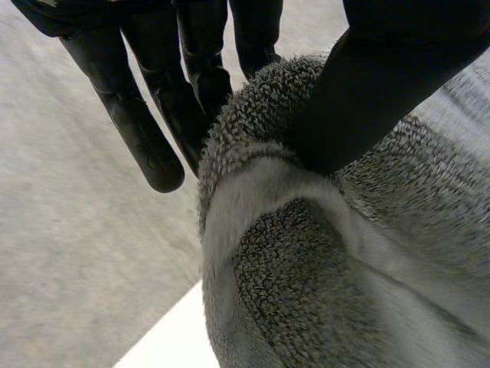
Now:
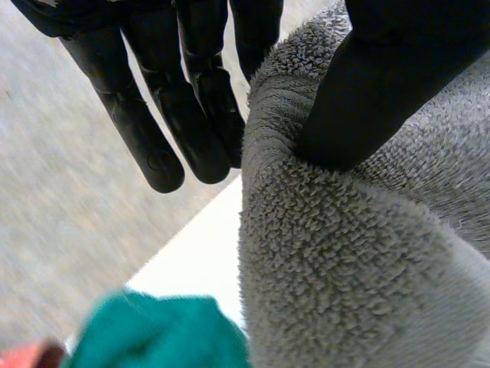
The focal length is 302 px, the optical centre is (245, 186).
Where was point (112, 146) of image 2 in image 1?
[67, 272]
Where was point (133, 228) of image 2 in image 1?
[79, 350]
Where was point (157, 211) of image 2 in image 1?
[105, 332]
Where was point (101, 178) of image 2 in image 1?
[53, 303]
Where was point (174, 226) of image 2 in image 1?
[121, 345]
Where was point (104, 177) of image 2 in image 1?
[56, 302]
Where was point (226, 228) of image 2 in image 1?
[168, 348]
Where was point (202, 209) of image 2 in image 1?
[150, 326]
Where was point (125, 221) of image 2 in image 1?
[72, 344]
